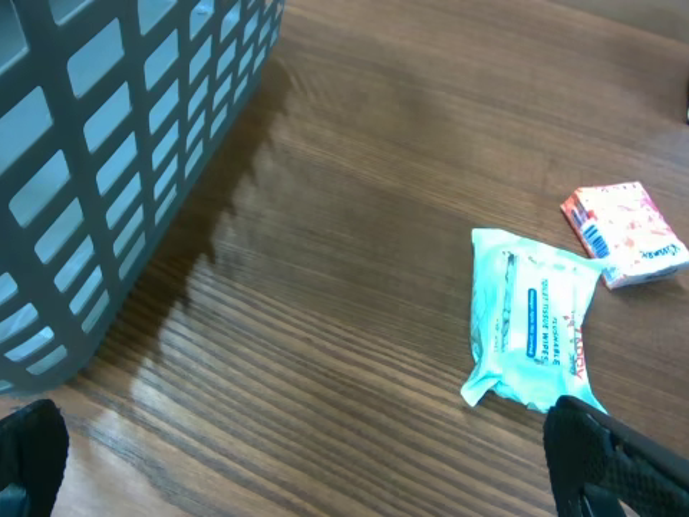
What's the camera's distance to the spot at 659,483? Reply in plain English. Measured from the camera, the spot at 659,483 is 69 millimeters away.
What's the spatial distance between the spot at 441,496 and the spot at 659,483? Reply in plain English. The 3D distance between the spot at 441,496 and the spot at 659,483 comes to 198 millimeters.
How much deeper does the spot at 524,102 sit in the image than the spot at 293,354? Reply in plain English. Compared with the spot at 293,354, the spot at 524,102 is farther from the lens by 177 millimeters.
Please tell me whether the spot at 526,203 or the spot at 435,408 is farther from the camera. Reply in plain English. Ranking the spot at 526,203 and the spot at 435,408 by depth, the farther comes out as the spot at 526,203.
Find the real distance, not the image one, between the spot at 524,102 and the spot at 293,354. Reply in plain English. The spot at 524,102 and the spot at 293,354 are 333 millimeters apart.
